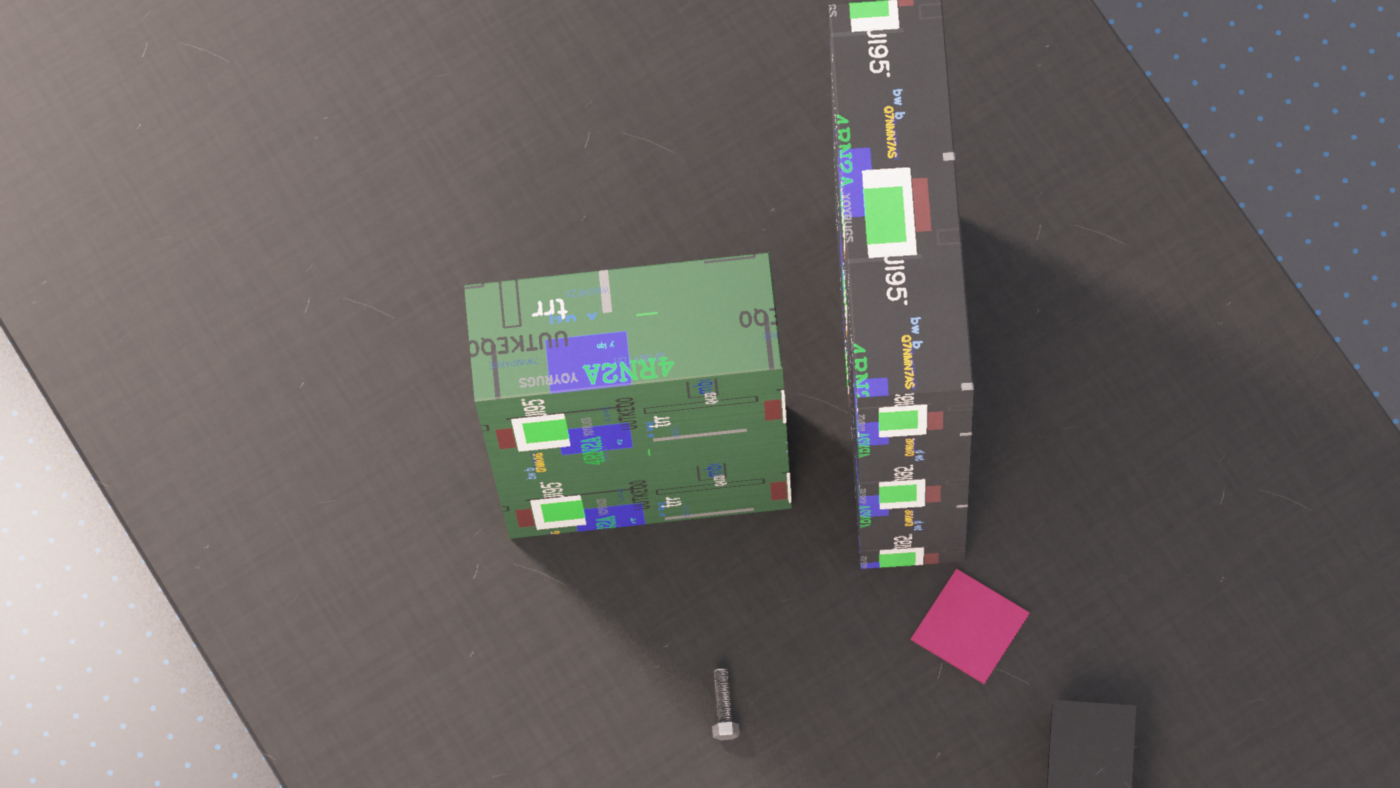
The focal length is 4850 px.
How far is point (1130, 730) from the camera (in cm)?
257.9
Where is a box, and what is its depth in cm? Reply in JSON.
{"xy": [901, 281], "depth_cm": 238.4}
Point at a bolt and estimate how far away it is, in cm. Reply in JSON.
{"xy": [723, 708], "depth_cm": 261.2}
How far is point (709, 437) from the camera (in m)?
2.524
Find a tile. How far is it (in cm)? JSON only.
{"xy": [970, 626], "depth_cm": 262.8}
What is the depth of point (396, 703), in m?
2.629
